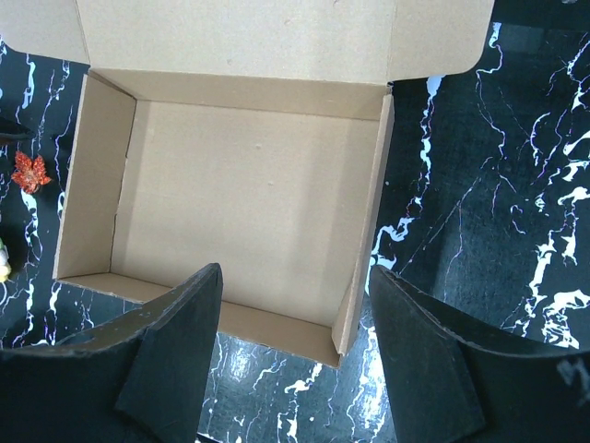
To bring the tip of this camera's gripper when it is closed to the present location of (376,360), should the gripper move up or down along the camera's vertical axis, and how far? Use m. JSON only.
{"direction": "down", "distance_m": 0.093}

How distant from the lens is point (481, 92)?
281 millimetres

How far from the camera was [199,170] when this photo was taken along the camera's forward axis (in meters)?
0.342

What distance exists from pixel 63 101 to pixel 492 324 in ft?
1.546

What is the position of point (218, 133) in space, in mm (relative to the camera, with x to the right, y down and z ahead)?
(-75, -86, 337)

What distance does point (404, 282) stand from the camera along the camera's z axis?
4.72 inches

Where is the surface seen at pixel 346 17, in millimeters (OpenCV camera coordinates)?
(31, -134, 231)

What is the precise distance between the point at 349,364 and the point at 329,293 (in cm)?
6.3

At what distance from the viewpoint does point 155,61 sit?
284 millimetres

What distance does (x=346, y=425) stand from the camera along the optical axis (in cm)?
30.7

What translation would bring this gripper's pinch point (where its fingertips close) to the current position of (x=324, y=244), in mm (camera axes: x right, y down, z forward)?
(24, -3, 160)

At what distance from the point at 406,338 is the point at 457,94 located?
249 millimetres

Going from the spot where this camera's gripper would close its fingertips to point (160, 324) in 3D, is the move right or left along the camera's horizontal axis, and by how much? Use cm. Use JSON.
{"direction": "left", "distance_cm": 3.1}

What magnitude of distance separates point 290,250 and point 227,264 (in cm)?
6.2

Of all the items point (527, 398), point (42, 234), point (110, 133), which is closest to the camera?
point (527, 398)

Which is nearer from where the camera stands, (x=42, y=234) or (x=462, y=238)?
(x=462, y=238)

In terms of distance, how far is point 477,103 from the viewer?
0.282m

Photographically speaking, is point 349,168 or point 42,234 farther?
point 42,234

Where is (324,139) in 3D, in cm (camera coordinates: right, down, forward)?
(2.2, -7.4, 31.1)

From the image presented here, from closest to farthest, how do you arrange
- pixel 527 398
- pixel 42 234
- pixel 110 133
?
pixel 527 398 → pixel 110 133 → pixel 42 234

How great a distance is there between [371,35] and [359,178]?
0.361 feet

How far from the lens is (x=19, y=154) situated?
400 mm

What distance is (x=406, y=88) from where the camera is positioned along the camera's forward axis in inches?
11.65

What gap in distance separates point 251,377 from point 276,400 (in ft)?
0.099

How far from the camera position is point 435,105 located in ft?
0.951

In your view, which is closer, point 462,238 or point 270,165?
point 462,238

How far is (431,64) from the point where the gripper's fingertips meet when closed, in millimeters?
159
